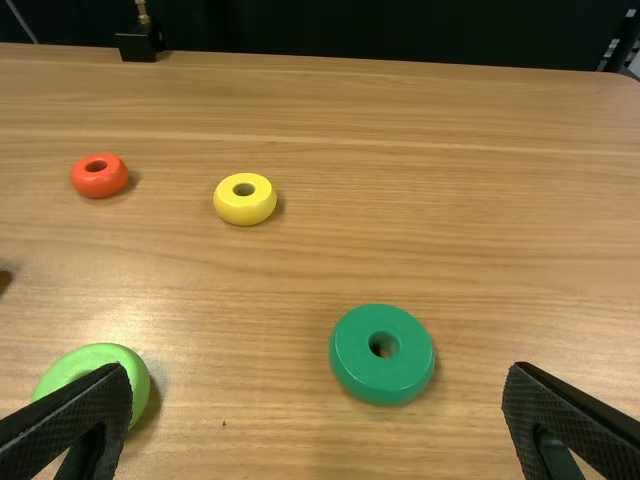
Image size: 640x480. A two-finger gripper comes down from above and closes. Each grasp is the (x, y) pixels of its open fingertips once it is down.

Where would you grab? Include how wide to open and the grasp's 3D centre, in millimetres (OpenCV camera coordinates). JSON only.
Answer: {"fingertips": [[314, 336], [448, 386]], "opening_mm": 78, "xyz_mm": [37, 67, 220]}

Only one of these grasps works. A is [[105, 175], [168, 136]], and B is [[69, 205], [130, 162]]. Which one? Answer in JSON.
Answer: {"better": "B", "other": "finger_hits_object"}

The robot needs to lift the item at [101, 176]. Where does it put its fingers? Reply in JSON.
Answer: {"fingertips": [[61, 194], [141, 170]]}

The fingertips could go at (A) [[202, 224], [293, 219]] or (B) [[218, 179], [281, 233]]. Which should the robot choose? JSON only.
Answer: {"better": "B", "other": "slips"}

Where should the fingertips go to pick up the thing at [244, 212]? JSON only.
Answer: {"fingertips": [[201, 210], [289, 201]]}

